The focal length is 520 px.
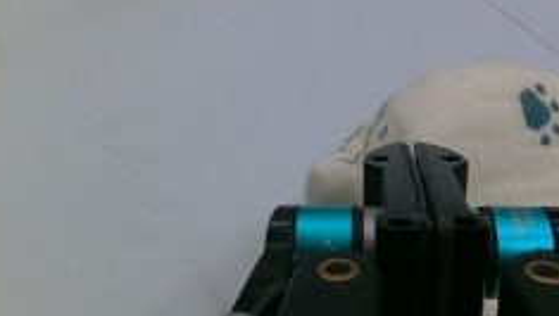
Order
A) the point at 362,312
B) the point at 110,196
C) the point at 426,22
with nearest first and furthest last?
the point at 362,312, the point at 110,196, the point at 426,22

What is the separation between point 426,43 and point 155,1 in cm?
11.4

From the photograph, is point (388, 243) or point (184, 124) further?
point (184, 124)

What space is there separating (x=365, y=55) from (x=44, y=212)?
119mm

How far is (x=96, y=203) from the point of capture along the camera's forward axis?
0.171 metres

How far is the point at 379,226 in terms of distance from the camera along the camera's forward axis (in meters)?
0.078

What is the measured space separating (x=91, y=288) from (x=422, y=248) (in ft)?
0.358

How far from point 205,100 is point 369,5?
0.076 m

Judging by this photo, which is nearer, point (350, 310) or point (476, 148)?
point (350, 310)

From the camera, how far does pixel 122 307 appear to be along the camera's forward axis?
14.9 centimetres

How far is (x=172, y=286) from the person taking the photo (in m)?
0.150

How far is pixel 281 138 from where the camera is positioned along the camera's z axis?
0.571ft

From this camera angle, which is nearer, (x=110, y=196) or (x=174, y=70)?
(x=110, y=196)

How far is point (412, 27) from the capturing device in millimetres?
196

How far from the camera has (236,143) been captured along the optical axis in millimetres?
176

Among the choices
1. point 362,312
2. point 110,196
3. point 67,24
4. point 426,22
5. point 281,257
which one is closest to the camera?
point 362,312

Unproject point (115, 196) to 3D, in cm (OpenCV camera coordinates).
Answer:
(-5.0, 1.2, 17.1)

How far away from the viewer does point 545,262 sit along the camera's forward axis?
0.225 feet

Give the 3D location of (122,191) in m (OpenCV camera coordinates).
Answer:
(-0.048, 0.011, 0.172)

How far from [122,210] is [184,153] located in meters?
0.026

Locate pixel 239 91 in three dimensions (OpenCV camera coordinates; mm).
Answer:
(-14, -24, 189)

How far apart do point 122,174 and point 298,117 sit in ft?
0.196

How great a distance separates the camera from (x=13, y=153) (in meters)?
0.188
